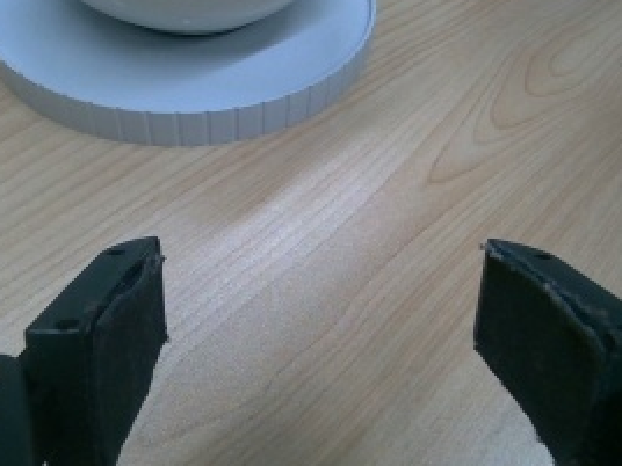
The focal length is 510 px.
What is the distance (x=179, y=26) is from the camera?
18.3cm

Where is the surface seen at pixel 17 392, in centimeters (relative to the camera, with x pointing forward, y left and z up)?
(5.9, 3.6, -2.0)

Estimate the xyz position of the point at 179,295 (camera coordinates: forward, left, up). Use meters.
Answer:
(0.147, 0.039, -0.019)

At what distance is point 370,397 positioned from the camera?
0.455 ft

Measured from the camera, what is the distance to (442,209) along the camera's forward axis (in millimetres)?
181

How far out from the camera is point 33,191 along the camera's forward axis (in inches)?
6.33

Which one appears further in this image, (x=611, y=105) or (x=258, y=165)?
(x=611, y=105)

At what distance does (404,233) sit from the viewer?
0.17 metres

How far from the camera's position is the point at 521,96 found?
0.736ft

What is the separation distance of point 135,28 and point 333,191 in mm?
104

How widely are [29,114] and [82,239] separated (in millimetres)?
62

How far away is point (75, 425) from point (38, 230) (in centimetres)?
10.5

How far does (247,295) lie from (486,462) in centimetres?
7.9

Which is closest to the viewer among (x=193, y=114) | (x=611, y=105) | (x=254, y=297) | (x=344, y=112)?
(x=254, y=297)

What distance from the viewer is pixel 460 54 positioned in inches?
9.29

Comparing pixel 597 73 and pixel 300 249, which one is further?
pixel 597 73

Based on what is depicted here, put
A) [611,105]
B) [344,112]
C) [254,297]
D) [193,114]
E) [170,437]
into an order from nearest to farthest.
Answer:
[170,437] < [254,297] < [193,114] < [344,112] < [611,105]

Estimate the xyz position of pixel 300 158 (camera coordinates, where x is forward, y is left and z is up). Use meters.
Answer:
(0.186, 0.004, 0.027)

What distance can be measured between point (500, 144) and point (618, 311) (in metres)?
0.14

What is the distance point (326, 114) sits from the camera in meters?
0.20

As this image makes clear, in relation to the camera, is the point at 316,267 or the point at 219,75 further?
the point at 219,75

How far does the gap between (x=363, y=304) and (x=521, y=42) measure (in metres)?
0.17

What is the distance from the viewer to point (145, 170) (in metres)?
0.17
